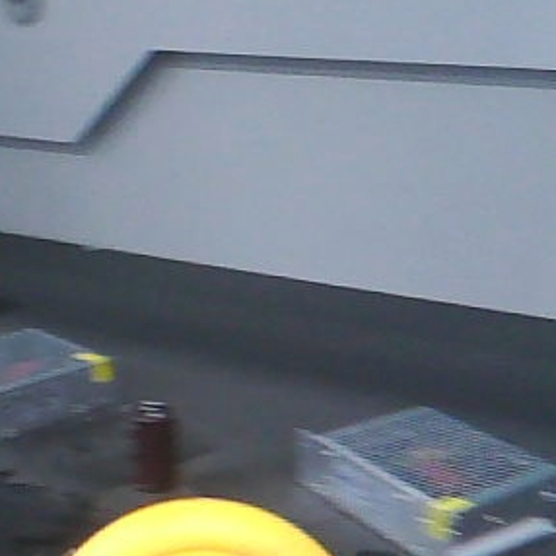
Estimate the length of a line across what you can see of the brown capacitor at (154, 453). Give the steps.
Physical span ≈ 5.6 cm
Edge pixels: (154, 403), (154, 490)
Span in pixels = 490 - 403 = 87 px
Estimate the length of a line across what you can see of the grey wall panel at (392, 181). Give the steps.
Physical span ≈ 21.6 cm
Edge pixels: (376, 289), (408, 84)
Span in pixels = sqrt((408 - 376)^2 + (289 - 84)^2) = 207 px
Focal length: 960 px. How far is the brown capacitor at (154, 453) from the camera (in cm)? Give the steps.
Depth = focal length * physical span / span in pixels = 960 * 5.6 / 87 = 61.8 cm
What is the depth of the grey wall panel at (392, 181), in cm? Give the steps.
Depth = focal length * physical span / span in pixels = 960 * 21.6 / 207 = 100.2 cm
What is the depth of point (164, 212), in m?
1.150
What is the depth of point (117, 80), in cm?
108.8
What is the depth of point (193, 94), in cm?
107.3
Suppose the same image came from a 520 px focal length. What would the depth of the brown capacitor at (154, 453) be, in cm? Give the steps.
Depth = focal length * physical span / span in pixels = 520 * 5.6 / 87 = 33.5 cm
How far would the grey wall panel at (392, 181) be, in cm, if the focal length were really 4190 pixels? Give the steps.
Depth = focal length * physical span / span in pixels = 4190 * 21.6 / 207 = 437.2 cm
